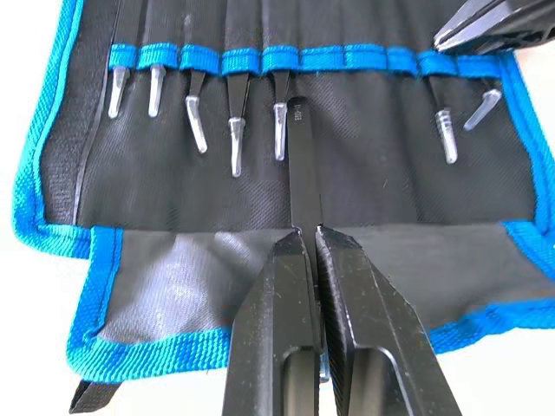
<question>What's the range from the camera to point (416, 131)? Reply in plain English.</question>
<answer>The range from the camera to point (416, 131) is 144 millimeters.</answer>
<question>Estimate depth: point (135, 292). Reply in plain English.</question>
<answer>Point (135, 292) sits 106 millimeters from the camera.</answer>
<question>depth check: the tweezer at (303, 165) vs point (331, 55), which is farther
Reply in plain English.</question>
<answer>Of the tweezer at (303, 165) and point (331, 55), the one farther from the camera is point (331, 55).</answer>
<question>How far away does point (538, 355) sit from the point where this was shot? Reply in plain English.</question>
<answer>In this image, the depth of point (538, 355) is roughly 118 millimeters.</answer>
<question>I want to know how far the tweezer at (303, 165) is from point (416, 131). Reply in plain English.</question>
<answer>A straight line from the tweezer at (303, 165) to point (416, 131) would be 59 millimeters long.</answer>
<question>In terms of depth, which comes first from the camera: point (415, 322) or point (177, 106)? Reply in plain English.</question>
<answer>When point (415, 322) and point (177, 106) are compared by distance to the camera, the closer is point (415, 322).</answer>
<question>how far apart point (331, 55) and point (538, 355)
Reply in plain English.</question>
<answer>Straight-line distance, point (331, 55) to point (538, 355): 140 millimeters.</answer>
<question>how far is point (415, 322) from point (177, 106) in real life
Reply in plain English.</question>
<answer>As the crow flies, point (177, 106) to point (415, 322) is 120 millimeters.</answer>
